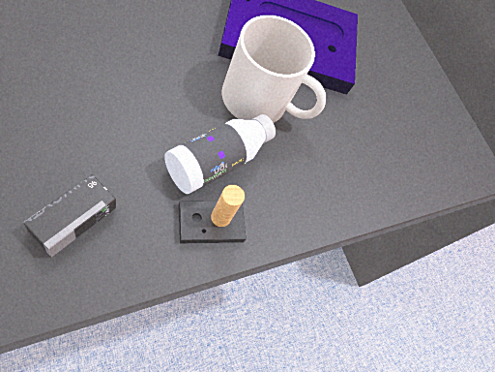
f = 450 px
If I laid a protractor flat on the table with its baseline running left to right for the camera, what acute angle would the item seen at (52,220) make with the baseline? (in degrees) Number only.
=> 47
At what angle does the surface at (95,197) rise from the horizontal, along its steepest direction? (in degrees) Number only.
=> 0
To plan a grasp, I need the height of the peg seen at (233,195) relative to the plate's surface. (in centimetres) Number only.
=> 5.7
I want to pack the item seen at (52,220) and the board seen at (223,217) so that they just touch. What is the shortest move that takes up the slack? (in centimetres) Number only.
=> 6.3
